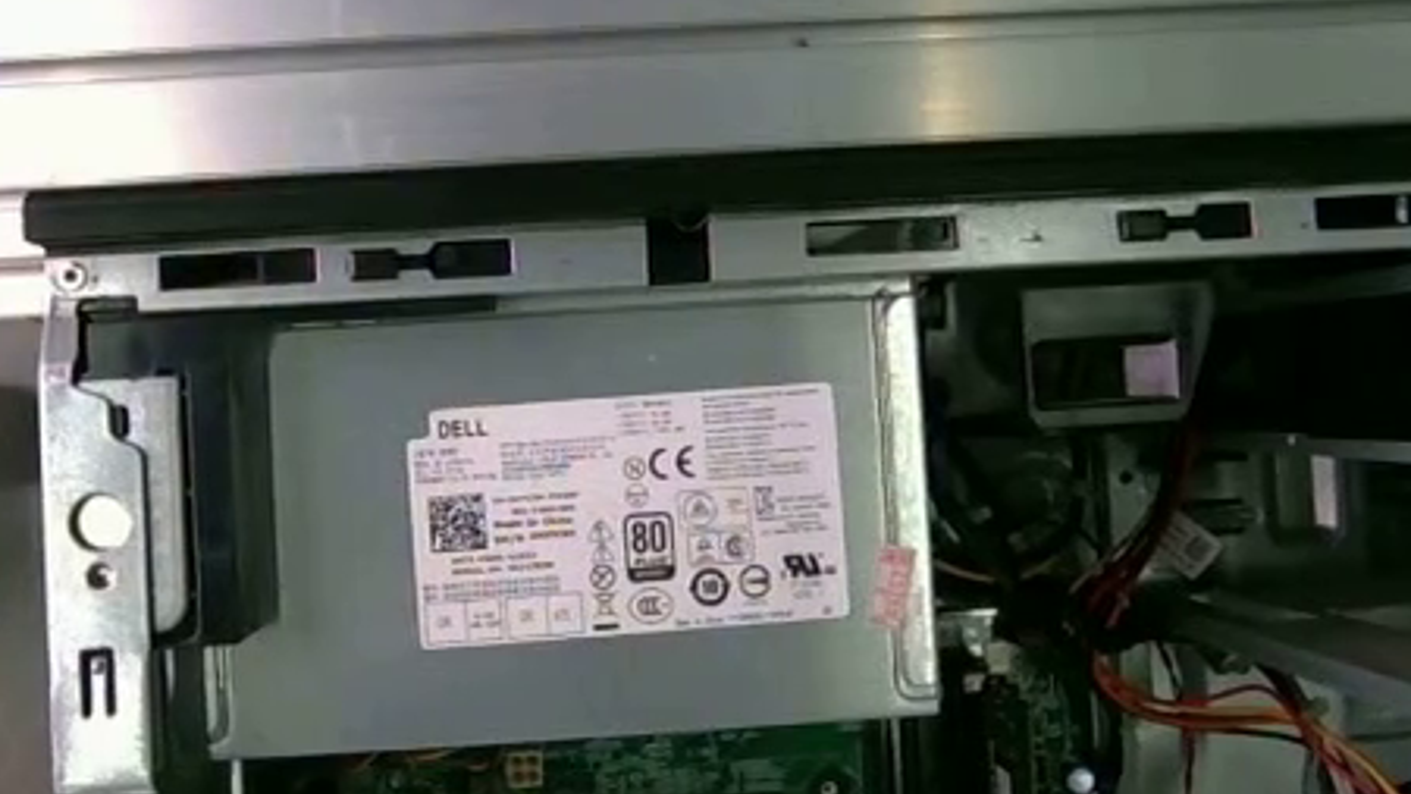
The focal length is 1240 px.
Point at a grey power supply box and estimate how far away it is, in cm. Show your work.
Location: (685, 550)
Endpoints: (277, 539), (924, 497)
Apparent size = sqrt((924 - 277)^2 + (539 - 497)^2) = 648 px
True size ≈ 11.6 cm
Distance = focal length * true size / apparent size = 1240 * 11.6 / 648 = 22.2 cm
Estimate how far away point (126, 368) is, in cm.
21.0
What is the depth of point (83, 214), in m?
0.209
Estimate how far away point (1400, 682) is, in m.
0.253
